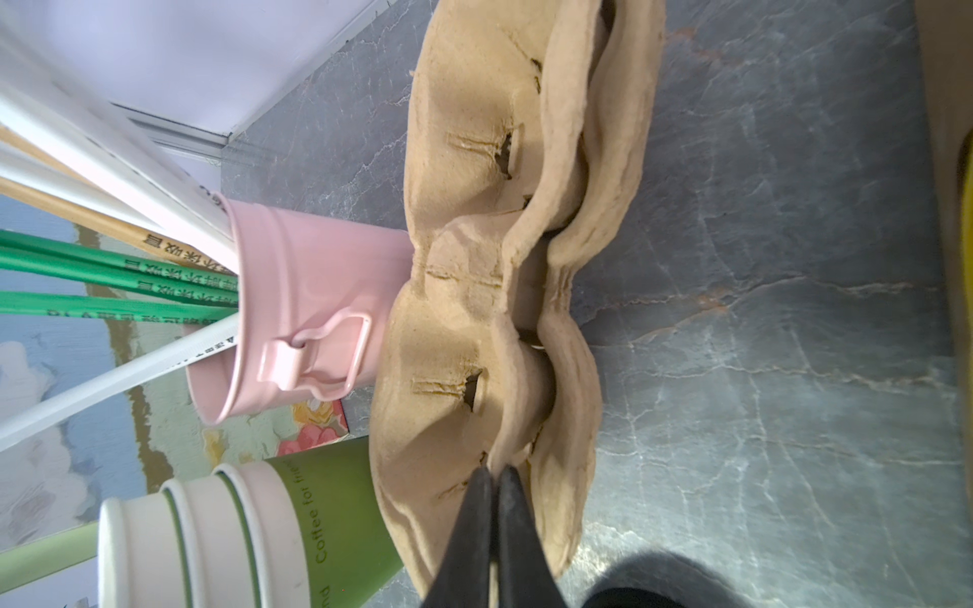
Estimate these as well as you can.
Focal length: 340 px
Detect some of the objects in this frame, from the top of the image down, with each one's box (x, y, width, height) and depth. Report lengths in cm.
- pink metal bucket: [187, 200, 227, 224]; 13.7 cm
- green paper cup: [217, 437, 185, 171]; 14.3 cm
- green paper cup: [162, 475, 97, 133]; 12.1 cm
- green paper cup: [98, 493, 95, 115]; 11.0 cm

